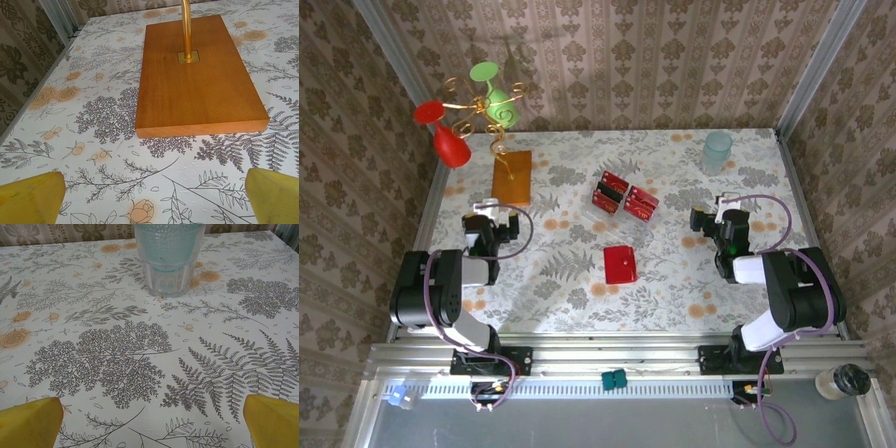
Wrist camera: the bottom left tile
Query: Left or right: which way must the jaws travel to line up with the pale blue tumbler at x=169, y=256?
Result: Easy: right.
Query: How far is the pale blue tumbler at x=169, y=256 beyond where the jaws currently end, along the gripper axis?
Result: Approximately 15.5 cm.
